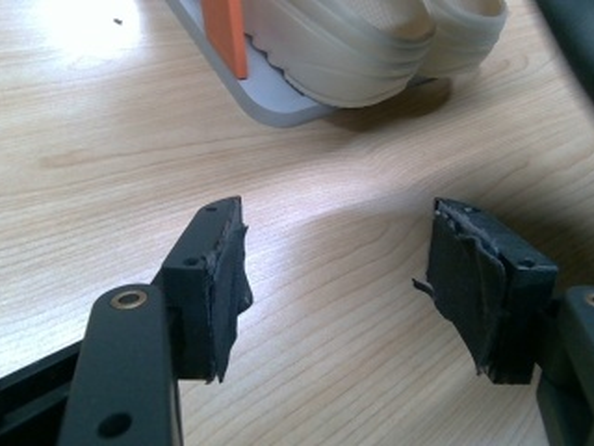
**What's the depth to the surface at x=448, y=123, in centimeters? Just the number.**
29.8

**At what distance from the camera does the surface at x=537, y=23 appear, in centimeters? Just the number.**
44.7

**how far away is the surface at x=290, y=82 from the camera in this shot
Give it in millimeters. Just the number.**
242

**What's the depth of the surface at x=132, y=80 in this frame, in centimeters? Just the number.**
22.0

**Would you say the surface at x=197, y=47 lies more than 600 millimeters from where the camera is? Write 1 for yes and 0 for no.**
0

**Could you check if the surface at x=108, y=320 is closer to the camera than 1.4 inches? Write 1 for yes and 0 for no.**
0

